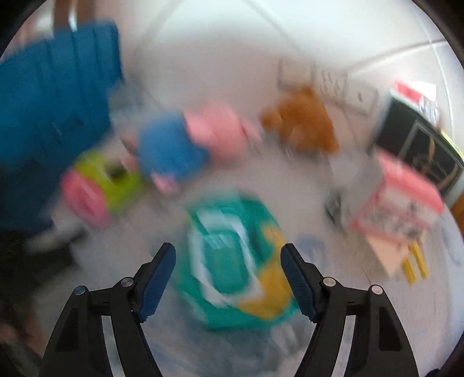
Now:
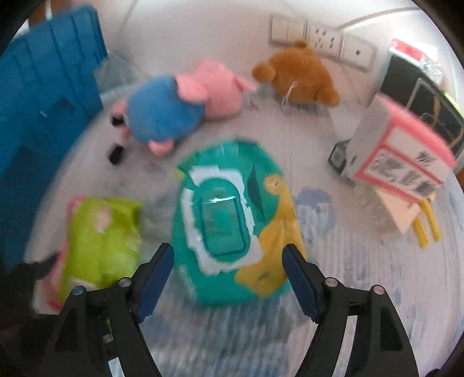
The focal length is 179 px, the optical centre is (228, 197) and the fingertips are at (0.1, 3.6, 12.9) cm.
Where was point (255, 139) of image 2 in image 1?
[257, 186]
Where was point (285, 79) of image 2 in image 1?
[290, 126]
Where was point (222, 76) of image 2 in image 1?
[230, 121]
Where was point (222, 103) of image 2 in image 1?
[227, 148]
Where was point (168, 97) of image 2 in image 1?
[177, 138]
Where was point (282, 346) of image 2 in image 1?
[272, 374]
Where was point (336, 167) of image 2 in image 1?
[331, 214]
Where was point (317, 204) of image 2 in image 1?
[311, 249]
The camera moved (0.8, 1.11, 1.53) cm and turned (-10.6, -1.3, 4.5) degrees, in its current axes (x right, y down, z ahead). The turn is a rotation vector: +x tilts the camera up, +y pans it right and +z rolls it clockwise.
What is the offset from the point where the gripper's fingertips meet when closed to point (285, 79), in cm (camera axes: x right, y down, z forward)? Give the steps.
Match in image 1: (290, 126)
Lens distortion: too large to triangulate
Depth by eye ~ 22.4 cm
Right of the camera ~ 8.8 cm
Down from the camera ~ -18.2 cm
From the fingertips = (right, down, depth) - fingertips = (8.8, -18.2, 22.4) - (0.1, 3.6, 12.9) = (8.7, -21.8, 9.5) cm
Would closing now pinch that exact spot? no
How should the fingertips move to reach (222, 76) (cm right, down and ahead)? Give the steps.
Match in image 1: (230, 121)
Lens distortion: too large to triangulate
Depth by eye ~ 21.0 cm
Right of the camera ~ -0.8 cm
Down from the camera ~ -17.0 cm
From the fingertips = (right, down, depth) - fingertips = (-0.8, -17.0, 21.0) - (0.1, 3.6, 12.9) = (-0.9, -20.6, 8.1) cm
Would closing now pinch that exact spot? no
